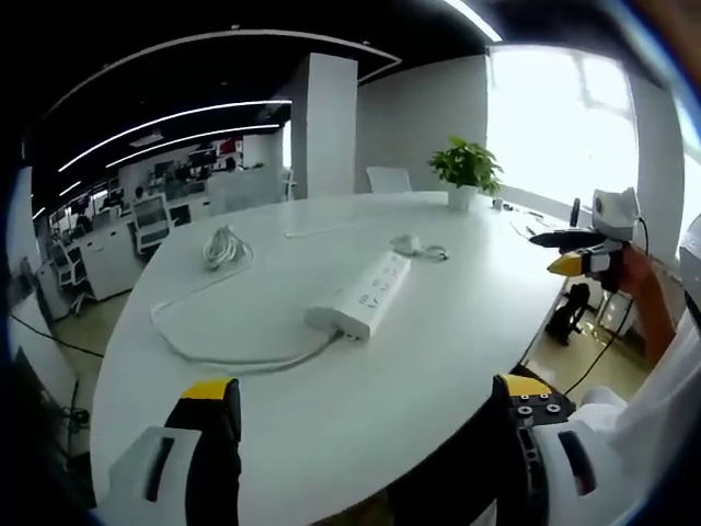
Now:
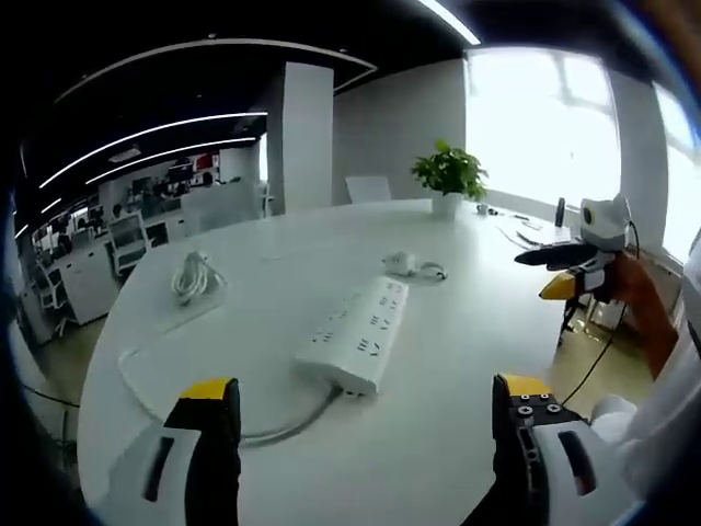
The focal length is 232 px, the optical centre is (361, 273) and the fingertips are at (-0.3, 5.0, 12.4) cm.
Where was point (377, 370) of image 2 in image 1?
[373, 318]
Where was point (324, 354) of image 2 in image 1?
[330, 304]
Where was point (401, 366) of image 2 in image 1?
[398, 319]
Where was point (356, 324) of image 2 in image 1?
[360, 284]
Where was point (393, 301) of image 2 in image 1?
[394, 271]
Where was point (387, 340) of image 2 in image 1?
[385, 297]
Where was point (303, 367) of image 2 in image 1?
[312, 312]
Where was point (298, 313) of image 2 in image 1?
[313, 278]
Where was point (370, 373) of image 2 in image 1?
[367, 319]
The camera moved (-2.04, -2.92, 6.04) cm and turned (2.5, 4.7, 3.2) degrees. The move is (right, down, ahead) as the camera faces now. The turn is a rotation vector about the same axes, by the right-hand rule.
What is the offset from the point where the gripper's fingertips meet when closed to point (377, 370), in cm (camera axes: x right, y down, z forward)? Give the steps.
Same point in image 1: (373, 318)
Lens distortion: too large to triangulate
Depth by eye ≈ 21.2 cm
Right of the camera ≈ 1.5 cm
Down from the camera ≈ 9.5 cm
From the fingertips = (right, down, depth) - fingertips = (1.5, 9.5, 21.2) - (-0.3, 5.0, 12.4) = (1.8, 4.5, 8.8) cm
Between the fingers? no
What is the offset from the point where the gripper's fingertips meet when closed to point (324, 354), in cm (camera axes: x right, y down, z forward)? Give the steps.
Same point in image 1: (330, 304)
Lens distortion: too large to triangulate
Depth by eye ≈ 21.8 cm
Right of the camera ≈ -3.7 cm
Down from the camera ≈ 8.0 cm
From the fingertips = (right, down, depth) - fingertips = (-3.7, 8.0, 21.8) - (-0.3, 5.0, 12.4) = (-3.4, 3.0, 9.4) cm
Between the fingers? no
